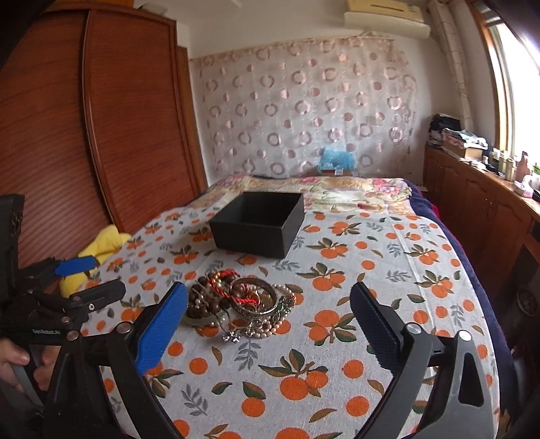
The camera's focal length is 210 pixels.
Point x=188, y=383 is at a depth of 15 centimeters.
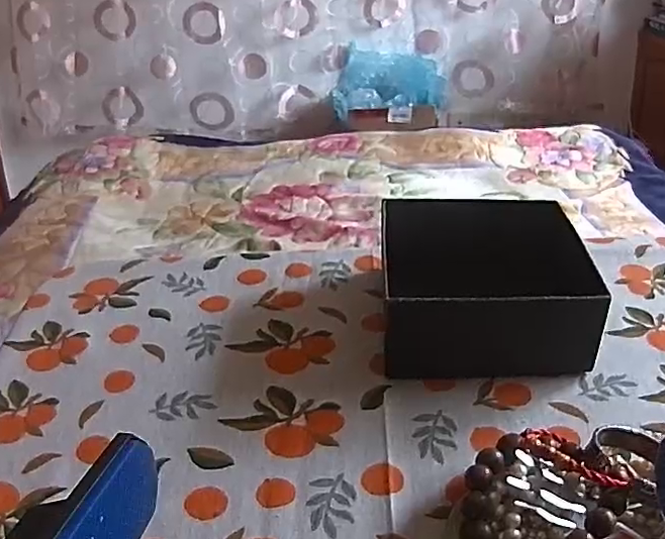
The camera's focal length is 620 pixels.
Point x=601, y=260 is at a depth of 46 centimeters.
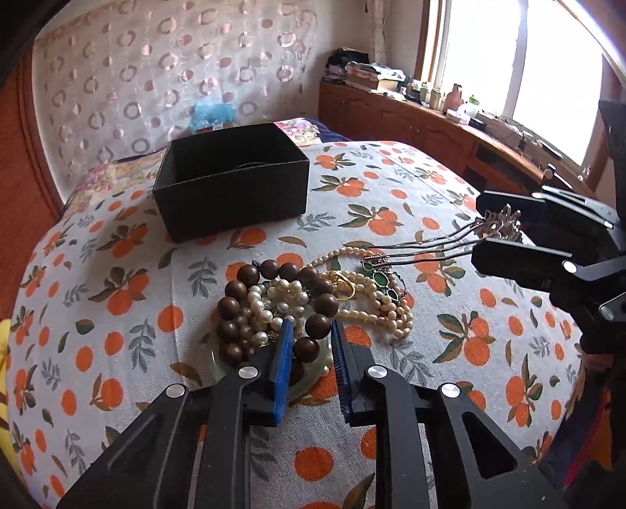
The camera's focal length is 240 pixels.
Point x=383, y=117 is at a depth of 136 centimeters.
